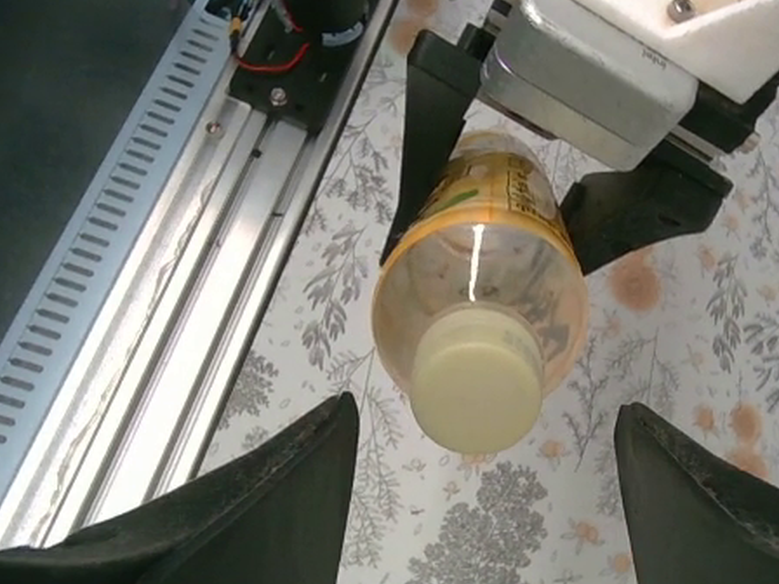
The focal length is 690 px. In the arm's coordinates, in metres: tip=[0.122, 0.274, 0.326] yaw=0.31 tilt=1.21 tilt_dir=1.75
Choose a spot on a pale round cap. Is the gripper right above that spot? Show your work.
Pale round cap: at (477, 381)
Going straight down, the gripper lands at: (481, 419)
Gap right in the picture ≈ -0.002 m
Gap up in the picture ≈ 0.007 m
Picture right, in the arm's axes = (cos(yaw), sin(yaw)) = (cos(0.31), sin(0.31)) = (0.952, 0.305)
Picture up, in the arm's axes = (-sin(yaw), cos(yaw)) = (-0.305, 0.952)
Move = gap right * picture right + gap up * picture up = -0.002 * (0.952, 0.305) + 0.007 * (-0.305, 0.952) = (-0.004, 0.006) m
Target = tip + move = (0.122, 0.274) + (-0.004, 0.006) = (0.118, 0.280) m
Length of the move = sqrt((-0.004)^2 + 0.006^2) = 0.007 m
Lined up (within 0.02 m)? 0.007 < 0.02, so yes
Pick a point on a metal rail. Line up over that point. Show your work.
Metal rail: at (110, 315)
Going straight down, the gripper lands at: (481, 419)
Gap right in the picture ≈ -0.145 m
Gap up in the picture ≈ 0.112 m
Picture right, in the arm's axes = (cos(yaw), sin(yaw)) = (cos(0.31), sin(0.31)) = (0.952, 0.305)
Picture up, in the arm's axes = (-sin(yaw), cos(yaw)) = (-0.305, 0.952)
Move = gap right * picture right + gap up * picture up = -0.145 * (0.952, 0.305) + 0.112 * (-0.305, 0.952) = (-0.172, 0.062) m
Target = tip + move = (0.122, 0.274) + (-0.172, 0.062) = (-0.050, 0.336) m
Length of the move = sqrt((-0.172)^2 + 0.062^2) = 0.183 m
Already lined up (within 0.02 m)? 0.183 >= 0.02, so no
